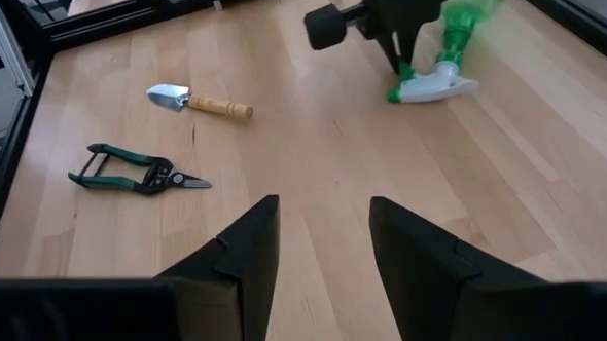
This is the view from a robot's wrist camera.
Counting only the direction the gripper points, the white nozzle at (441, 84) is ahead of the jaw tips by 27.1 cm.
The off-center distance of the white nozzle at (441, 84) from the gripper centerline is 14.5 cm right.
